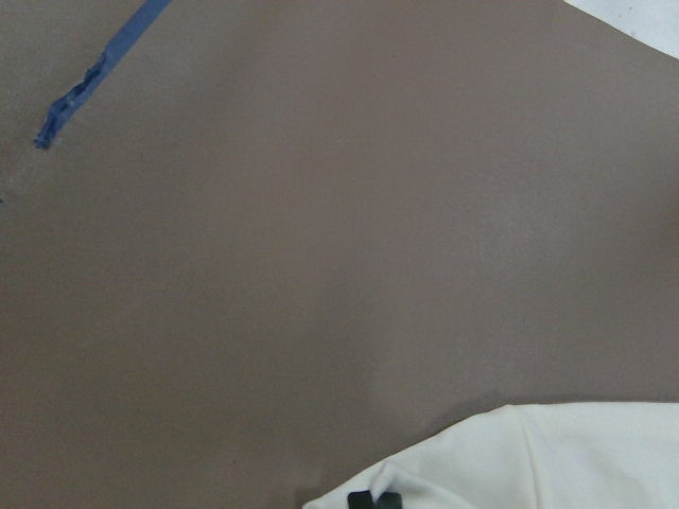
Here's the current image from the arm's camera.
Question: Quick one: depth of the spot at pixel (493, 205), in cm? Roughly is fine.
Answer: Roughly 26 cm from the viewpoint.

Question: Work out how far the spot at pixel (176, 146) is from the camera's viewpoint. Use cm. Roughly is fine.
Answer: Maybe 23 cm.

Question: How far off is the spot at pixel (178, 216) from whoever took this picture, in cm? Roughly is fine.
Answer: Depth: 22 cm.

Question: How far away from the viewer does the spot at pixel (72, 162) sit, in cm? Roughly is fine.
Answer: It's about 21 cm away.

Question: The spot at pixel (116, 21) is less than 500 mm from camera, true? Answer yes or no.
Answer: Yes.

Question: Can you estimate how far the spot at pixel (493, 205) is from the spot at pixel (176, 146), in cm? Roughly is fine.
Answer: It's about 16 cm.

